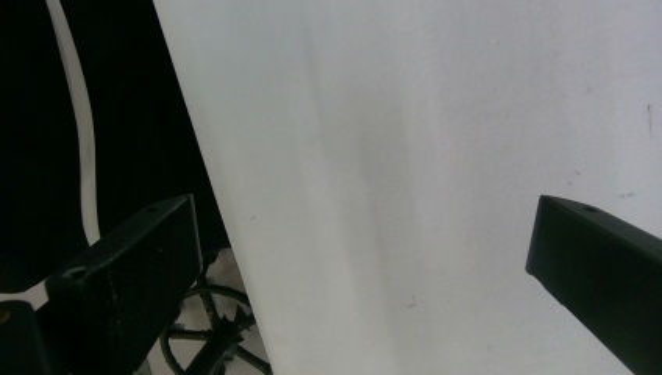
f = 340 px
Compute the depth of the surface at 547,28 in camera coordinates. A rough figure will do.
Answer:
Approximately 17cm
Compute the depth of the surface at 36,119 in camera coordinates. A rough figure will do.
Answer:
Approximately 27cm
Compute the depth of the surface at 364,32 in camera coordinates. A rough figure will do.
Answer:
Approximately 18cm
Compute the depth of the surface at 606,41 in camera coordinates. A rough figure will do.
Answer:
Approximately 16cm
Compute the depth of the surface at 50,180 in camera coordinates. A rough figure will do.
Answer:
Approximately 28cm
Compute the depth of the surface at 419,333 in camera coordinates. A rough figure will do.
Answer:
Approximately 21cm
